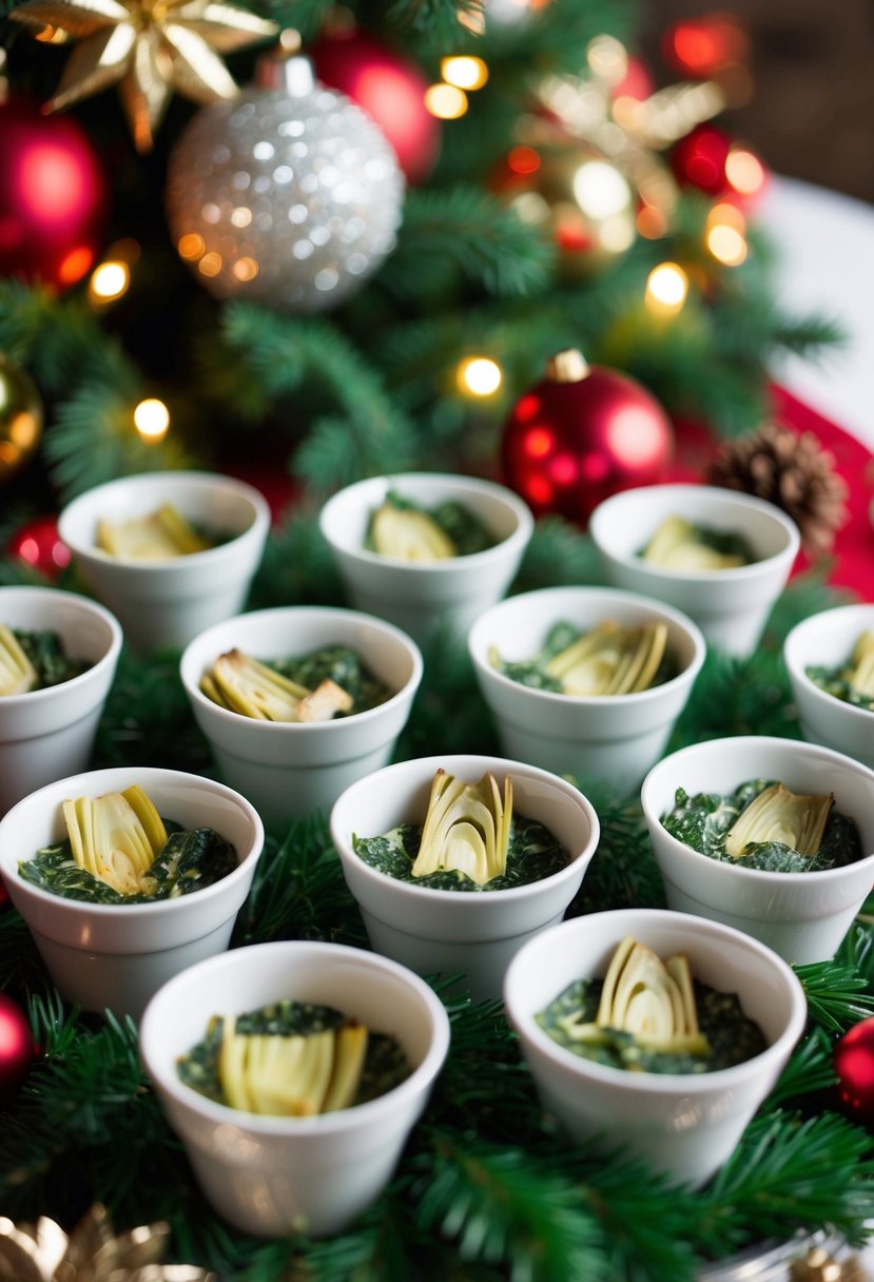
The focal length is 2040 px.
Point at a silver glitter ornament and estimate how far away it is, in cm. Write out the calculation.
Position in the image: (285, 193)
Edges: (267, 57), (297, 310)
Size in the image = sqrt((297 - 267)**2 + (310 - 57)**2) = 255 px
Physical size ~ 8.7 cm
Distance from the camera = focal length * physical size / size in the image = 2040 * 8.7 / 255 = 69.6 cm
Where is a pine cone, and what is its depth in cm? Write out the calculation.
Position in the image: (787, 480)
Edges: (726, 441), (845, 521)
Size in the image = sqrt((845 - 726)**2 + (521 - 441)**2) = 143 px
Physical size ~ 5.1 cm
Distance from the camera = focal length * physical size / size in the image = 2040 * 5.1 / 143 = 72.8 cm
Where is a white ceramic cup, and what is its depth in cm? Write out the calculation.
Position in the image: (293, 1149)
Edges: (268, 1236), (316, 944)
Size in the image = sqrt((316 - 268)**2 + (1236 - 944)**2) = 296 px
Physical size ~ 7.0 cm
Distance from the camera = focal length * physical size / size in the image = 2040 * 7.0 / 296 = 48.2 cm
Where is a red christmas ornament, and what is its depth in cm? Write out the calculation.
Position in the image: (583, 439)
Edges: (504, 472), (660, 407)
Size in the image = sqrt((660 - 504)**2 + (472 - 407)**2) = 169 px
Physical size ~ 6.0 cm
Distance from the camera = focal length * physical size / size in the image = 2040 * 6.0 / 169 = 72.4 cm
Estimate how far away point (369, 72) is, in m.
0.74
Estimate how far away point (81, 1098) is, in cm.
49.6
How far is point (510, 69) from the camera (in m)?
0.79
